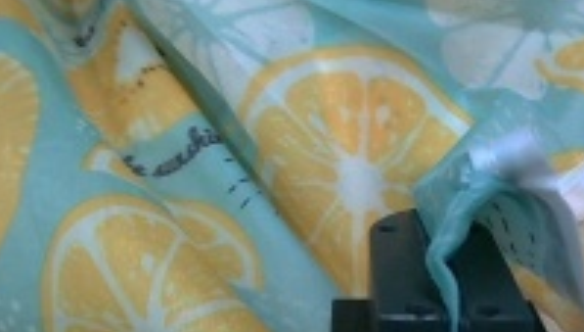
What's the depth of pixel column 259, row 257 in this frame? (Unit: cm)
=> 15.4 centimeters
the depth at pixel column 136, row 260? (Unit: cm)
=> 13.5 centimeters
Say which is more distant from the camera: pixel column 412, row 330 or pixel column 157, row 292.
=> Pixel column 157, row 292
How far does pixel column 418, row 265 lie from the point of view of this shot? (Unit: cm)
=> 9.0 centimeters
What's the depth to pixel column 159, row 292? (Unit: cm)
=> 12.6 centimeters
